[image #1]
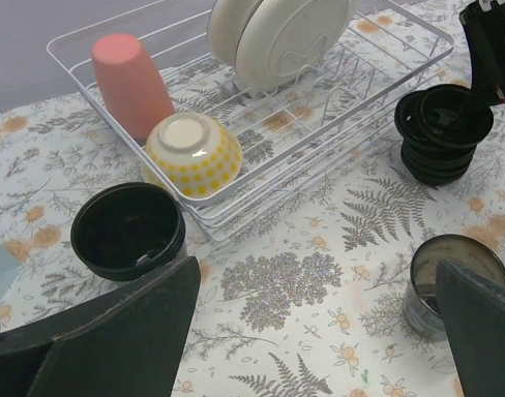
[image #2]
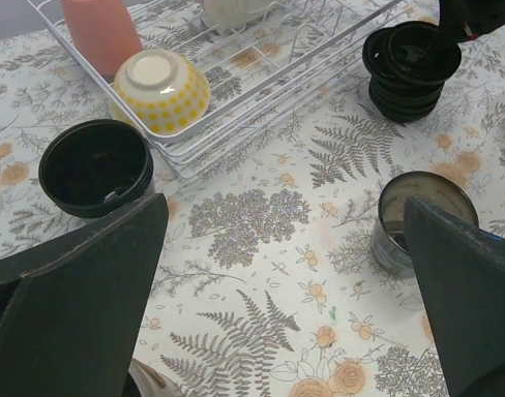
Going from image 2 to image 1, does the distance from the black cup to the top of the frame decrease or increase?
increase
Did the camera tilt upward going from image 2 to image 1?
yes
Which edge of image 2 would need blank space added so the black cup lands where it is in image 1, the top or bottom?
top
